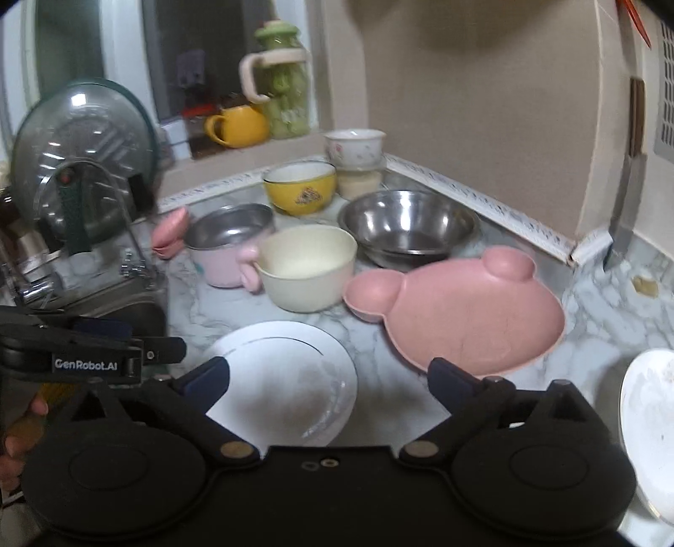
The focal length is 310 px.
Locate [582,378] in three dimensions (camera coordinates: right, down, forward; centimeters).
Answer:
(24.7, 9.1, 22.5)

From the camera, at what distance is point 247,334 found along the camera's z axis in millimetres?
306

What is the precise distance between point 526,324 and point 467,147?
0.861 ft

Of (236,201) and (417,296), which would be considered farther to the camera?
(236,201)

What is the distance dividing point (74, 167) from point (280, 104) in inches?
15.64

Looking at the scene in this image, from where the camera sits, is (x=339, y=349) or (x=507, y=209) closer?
(x=339, y=349)

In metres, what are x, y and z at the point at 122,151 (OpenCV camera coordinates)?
(-0.365, -0.237, 0.425)

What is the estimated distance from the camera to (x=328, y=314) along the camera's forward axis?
0.337 meters

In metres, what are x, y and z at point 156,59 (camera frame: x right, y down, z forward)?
(-0.357, -0.464, 0.444)

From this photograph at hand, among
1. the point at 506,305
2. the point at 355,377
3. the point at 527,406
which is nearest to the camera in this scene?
the point at 527,406

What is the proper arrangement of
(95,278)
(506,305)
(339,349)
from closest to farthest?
1. (339,349)
2. (506,305)
3. (95,278)

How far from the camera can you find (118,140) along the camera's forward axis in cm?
41.3

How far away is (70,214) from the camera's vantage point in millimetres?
357

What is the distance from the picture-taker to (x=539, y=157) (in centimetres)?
28.7

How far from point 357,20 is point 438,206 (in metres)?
0.427

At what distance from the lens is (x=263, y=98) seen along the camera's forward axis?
0.488 m

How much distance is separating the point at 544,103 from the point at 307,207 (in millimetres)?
394

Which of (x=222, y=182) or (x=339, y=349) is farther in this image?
(x=222, y=182)

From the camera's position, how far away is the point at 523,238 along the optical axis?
33.5cm

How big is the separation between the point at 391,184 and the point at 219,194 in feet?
1.085

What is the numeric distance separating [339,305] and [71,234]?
43.6 cm

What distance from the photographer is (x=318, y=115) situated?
25.11 inches

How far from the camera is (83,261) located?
0.485 m
